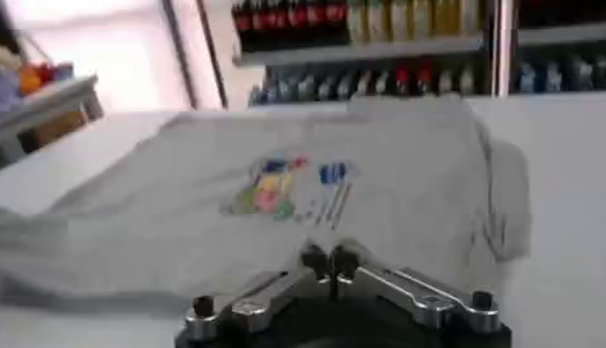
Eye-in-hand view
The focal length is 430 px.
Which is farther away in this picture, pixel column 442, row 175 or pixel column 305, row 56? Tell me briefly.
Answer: I think pixel column 305, row 56.
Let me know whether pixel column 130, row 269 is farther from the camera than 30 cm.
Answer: yes
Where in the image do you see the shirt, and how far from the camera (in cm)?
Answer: column 390, row 184, 50.4 cm
